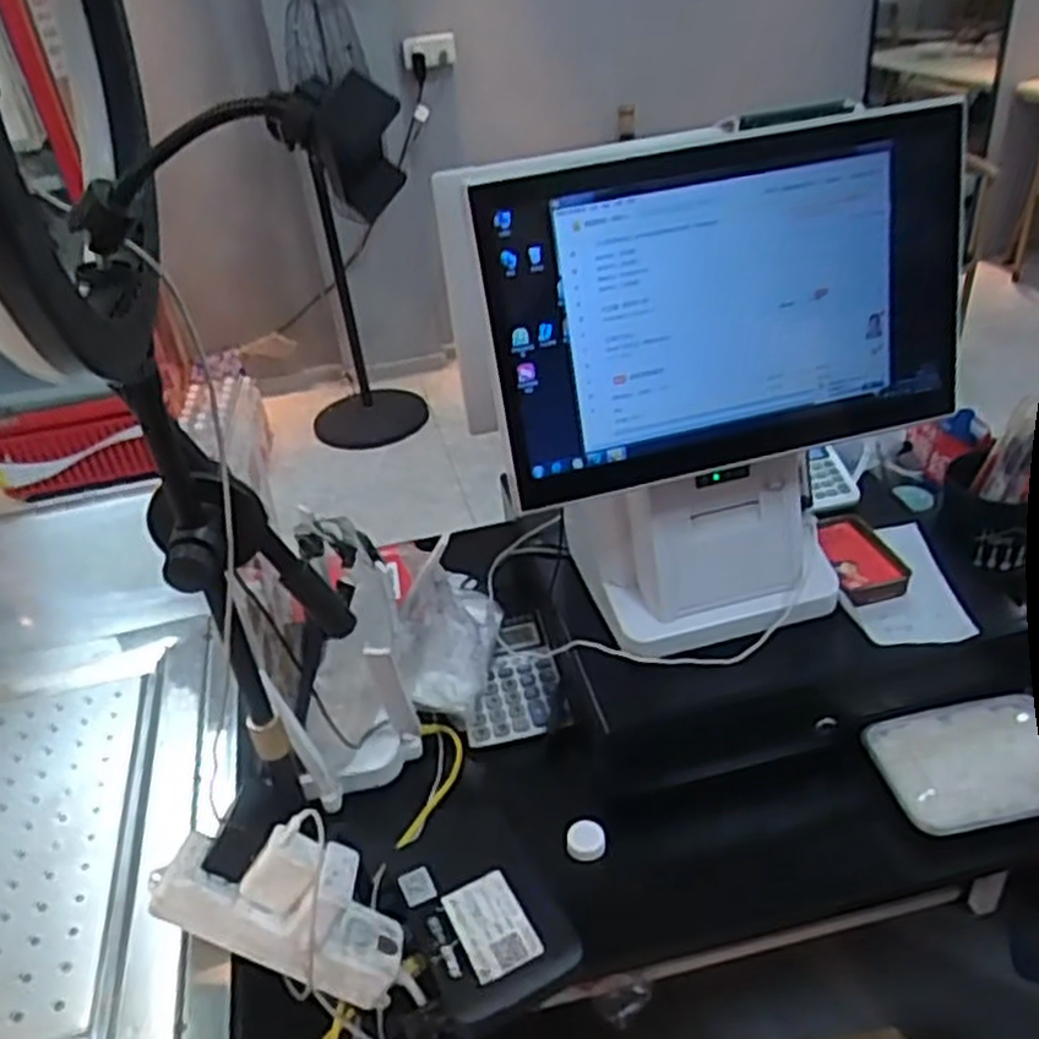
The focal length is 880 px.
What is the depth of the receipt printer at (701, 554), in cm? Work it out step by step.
Endpoints: (583, 580), (816, 521)
Actual size ≈ 21.8 cm
Size in pixels = sqrt((816 - 583)^2 + (580 - 521)^2) = 240 px
Distance from the camera = focal length * actual size / size in pixels = 880 * 21.8 / 240 = 79.9 cm
